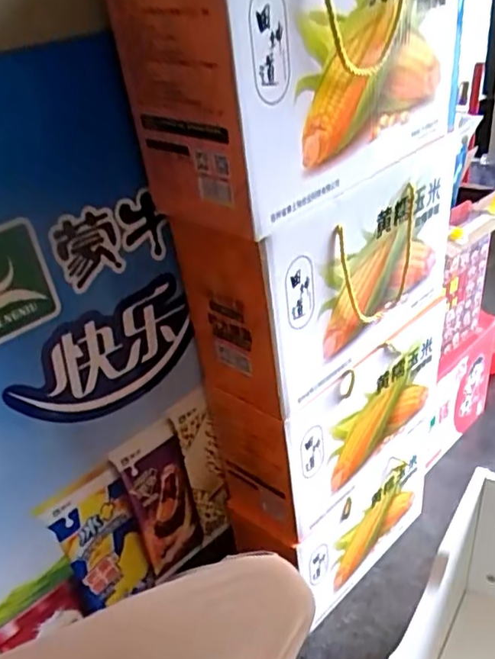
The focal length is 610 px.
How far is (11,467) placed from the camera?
611 mm

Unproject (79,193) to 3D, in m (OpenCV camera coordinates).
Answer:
(-0.154, -0.121, 0.598)

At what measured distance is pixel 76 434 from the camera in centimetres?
65.4

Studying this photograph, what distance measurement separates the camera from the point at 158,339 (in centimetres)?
70.5

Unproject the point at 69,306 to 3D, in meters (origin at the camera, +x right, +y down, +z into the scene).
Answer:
(-0.172, -0.019, 0.613)

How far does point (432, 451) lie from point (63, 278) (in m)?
0.784

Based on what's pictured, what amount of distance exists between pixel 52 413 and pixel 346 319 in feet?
1.092

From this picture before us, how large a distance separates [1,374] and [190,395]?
0.243 metres

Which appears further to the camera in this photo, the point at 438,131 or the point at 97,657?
the point at 438,131

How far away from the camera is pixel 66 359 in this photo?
627 mm

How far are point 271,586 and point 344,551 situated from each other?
0.404 metres

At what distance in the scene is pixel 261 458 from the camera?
0.742m

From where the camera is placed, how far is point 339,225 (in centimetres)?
62.9

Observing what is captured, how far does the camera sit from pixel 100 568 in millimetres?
728

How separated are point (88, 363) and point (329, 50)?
0.367 meters

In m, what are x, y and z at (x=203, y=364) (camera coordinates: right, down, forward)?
(-0.053, 0.045, 0.748)

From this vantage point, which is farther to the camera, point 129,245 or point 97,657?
point 129,245

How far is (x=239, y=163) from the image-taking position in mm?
527

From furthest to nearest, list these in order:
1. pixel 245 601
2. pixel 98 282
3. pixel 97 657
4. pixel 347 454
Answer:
pixel 347 454 > pixel 98 282 > pixel 245 601 > pixel 97 657

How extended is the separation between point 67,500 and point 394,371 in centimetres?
44.1

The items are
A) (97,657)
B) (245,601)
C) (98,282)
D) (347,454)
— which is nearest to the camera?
(97,657)

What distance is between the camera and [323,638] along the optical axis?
872 mm

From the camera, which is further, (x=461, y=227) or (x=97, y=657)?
(x=461, y=227)
